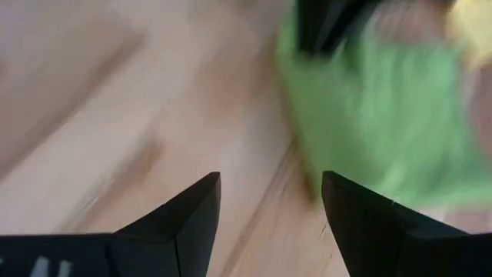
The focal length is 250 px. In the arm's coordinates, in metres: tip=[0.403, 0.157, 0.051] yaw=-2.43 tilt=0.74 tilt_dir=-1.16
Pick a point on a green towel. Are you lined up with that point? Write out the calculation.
Green towel: at (378, 111)
Going straight down, the gripper lands at: (240, 196)
Offset right in the picture ~ 0.116 m
Offset up in the picture ~ 0.072 m
Picture right, in the arm's axes = (cos(yaw), sin(yaw)) = (cos(-2.43), sin(-2.43)) = (-0.757, -0.653)
Picture up, in the arm's axes = (-sin(yaw), cos(yaw)) = (0.653, -0.757)
Move = offset right * picture right + offset up * picture up = 0.116 * (-0.757, -0.653) + 0.072 * (0.653, -0.757) = (-0.041, -0.130) m
New position = tip + move = (0.403, 0.157) + (-0.041, -0.130) = (0.362, 0.027) m
Length of the move = sqrt((-0.041)**2 + (-0.130)**2) = 0.136 m
Lined up (within 0.02 m)? 0.136 >= 0.02, so no
